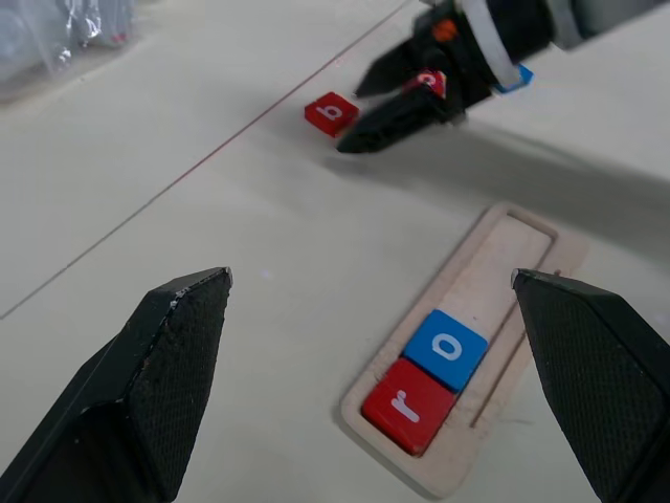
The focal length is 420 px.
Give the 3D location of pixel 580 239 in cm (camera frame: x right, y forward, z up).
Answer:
(14.1, 23.6, 0.7)

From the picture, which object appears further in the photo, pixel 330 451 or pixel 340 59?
pixel 340 59

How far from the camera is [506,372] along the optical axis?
0.191m

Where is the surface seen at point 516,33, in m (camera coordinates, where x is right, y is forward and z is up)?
(0.095, 0.215, 0.115)

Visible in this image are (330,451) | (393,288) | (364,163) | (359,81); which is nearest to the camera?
(330,451)

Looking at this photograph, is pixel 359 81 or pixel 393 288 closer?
pixel 393 288

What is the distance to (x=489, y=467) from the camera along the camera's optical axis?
0.169 meters

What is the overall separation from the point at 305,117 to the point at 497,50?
13.1 centimetres

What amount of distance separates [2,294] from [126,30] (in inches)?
8.72

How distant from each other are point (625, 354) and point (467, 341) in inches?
5.34

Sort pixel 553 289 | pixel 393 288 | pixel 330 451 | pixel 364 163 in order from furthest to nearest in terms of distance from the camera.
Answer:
1. pixel 364 163
2. pixel 393 288
3. pixel 330 451
4. pixel 553 289

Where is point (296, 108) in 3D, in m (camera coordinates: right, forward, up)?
(-0.028, 0.299, 0.104)

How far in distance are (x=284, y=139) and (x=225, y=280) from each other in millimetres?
198

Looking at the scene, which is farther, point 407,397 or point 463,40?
point 463,40

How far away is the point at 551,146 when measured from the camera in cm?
28.1

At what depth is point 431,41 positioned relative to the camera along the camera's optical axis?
0.236m

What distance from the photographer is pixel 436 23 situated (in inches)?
9.20

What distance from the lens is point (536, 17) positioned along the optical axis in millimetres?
211

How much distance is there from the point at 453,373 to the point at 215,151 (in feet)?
0.658

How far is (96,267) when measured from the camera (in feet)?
0.722

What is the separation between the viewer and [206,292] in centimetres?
8.6

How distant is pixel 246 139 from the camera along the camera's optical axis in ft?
0.917

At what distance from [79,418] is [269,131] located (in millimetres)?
253
